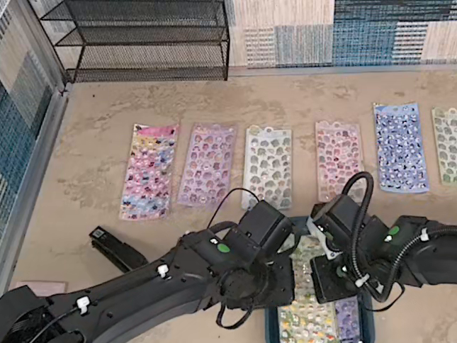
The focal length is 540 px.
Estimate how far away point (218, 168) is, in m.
1.065
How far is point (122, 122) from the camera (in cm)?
114.1
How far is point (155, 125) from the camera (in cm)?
113.7
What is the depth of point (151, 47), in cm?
121.2
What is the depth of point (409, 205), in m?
1.015
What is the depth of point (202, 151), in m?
1.090
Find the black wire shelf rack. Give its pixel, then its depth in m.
(117, 0), 1.118 m
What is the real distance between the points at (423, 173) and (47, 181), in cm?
73.7
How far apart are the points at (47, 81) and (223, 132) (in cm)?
45.1
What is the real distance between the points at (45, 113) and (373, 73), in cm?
75.5
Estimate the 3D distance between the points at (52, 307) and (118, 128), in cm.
70.5
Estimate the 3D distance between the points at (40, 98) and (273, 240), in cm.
77.6
